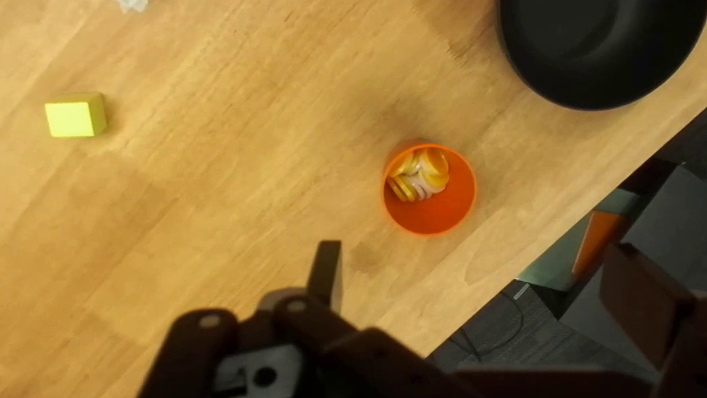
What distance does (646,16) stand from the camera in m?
0.416

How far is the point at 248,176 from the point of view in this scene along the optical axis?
1.528 feet

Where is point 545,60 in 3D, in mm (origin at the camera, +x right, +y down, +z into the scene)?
(177, -127, 440)

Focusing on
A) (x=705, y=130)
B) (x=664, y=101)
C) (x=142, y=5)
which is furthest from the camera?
(x=705, y=130)

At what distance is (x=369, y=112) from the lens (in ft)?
1.482

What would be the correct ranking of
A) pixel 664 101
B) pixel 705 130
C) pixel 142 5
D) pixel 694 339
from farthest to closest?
pixel 705 130 → pixel 664 101 → pixel 142 5 → pixel 694 339

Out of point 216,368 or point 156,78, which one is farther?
point 156,78

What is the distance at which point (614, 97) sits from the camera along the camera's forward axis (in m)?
0.400

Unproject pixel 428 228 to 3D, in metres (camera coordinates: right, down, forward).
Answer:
(0.064, 0.025, 0.408)

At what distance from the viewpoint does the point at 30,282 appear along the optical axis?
488 mm

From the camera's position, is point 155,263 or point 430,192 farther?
point 155,263

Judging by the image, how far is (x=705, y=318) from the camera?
107 mm

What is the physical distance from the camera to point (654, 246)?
2.758 ft

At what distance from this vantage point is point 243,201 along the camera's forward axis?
0.473m

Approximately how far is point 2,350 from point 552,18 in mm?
622

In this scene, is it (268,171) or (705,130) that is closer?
(268,171)

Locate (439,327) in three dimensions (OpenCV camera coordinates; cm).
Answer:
(9.3, 14.0, 52.2)

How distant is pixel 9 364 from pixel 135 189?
234mm

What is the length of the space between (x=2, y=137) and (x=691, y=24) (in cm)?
59.1

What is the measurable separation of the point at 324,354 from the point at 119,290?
462mm

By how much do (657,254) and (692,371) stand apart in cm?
90.6

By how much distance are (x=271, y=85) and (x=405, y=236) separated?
0.639ft

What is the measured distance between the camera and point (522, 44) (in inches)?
17.03
